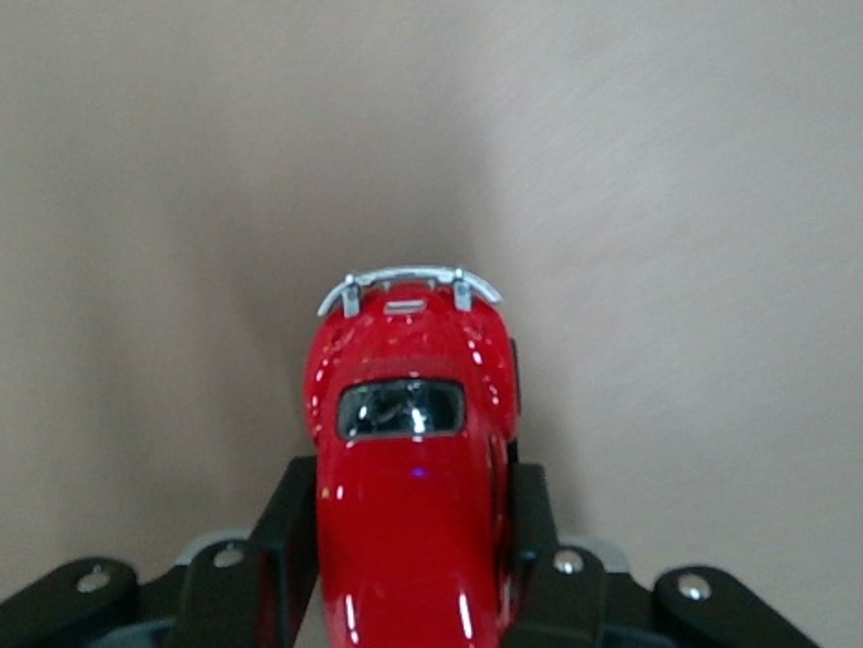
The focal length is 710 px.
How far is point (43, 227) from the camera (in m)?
0.18
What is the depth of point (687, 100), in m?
0.18
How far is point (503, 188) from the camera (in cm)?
18.0
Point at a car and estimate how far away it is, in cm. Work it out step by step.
Position in the image: (413, 394)
Opposite edges: (317, 475), (508, 475)
Apparent size = 508 - 317 = 191 px
Real size: about 3.8 cm
Distance = focal length * real size / apparent size = 710 * 3.8 / 191 = 14.1 cm
